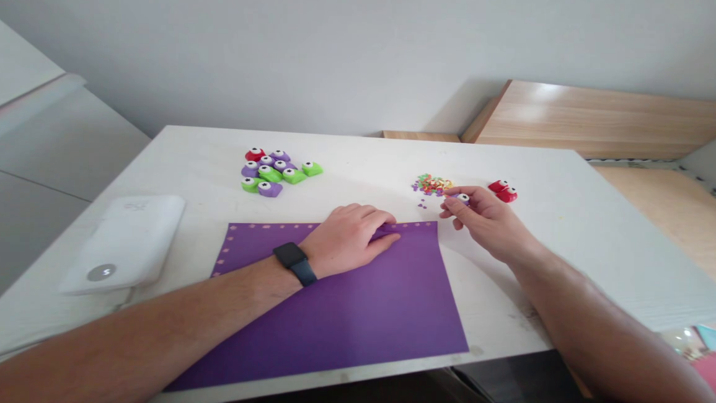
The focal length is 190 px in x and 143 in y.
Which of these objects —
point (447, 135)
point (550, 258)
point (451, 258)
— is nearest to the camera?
point (550, 258)

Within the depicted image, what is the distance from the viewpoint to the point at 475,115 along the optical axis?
0.81 m

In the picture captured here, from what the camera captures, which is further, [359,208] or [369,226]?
[359,208]

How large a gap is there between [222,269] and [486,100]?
1.09 metres

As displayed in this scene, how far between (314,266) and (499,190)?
0.38 metres

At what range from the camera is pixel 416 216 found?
12.51 inches

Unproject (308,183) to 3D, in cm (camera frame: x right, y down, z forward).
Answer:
(-8.4, -4.1, 34.9)

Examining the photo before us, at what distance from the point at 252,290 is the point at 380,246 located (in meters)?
0.15

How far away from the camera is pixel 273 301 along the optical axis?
0.663 ft

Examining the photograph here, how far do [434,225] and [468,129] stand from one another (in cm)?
86.6

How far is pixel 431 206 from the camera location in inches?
13.14

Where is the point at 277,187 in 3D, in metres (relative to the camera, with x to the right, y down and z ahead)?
(-0.126, -0.028, 0.324)

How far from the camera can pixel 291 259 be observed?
21.1 cm

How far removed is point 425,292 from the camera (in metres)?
0.24

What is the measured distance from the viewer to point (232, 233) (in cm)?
28.5

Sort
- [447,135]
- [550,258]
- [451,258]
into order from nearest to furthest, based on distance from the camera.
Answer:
[550,258] → [451,258] → [447,135]

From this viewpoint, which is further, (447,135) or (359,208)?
(447,135)

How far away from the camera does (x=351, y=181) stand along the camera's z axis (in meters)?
0.36

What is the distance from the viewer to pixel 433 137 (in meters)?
0.96

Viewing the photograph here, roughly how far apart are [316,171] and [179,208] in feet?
0.66

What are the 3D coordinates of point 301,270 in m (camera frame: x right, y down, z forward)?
(-0.058, 0.095, 0.208)

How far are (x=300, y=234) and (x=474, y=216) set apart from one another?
0.24 meters

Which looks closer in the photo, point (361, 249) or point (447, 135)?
point (361, 249)
